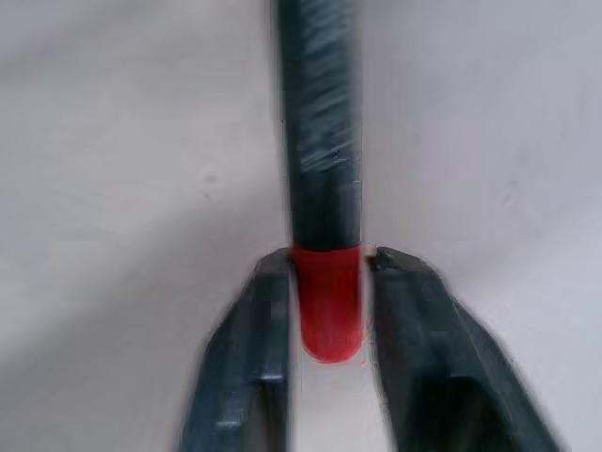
The surface at (327, 354) and the surface at (255, 296) sit about 0.04 m from each other.
The range from the camera to the surface at (277, 328) is 0.07 m.
Of the surface at (224, 337) and the surface at (309, 352), the more remote from the camera is the surface at (309, 352).
The surface at (255, 296) lies at roughly 0.07 m from the camera.
A string stretched from the surface at (277, 328) to the surface at (309, 352) would measure 0.04 m.
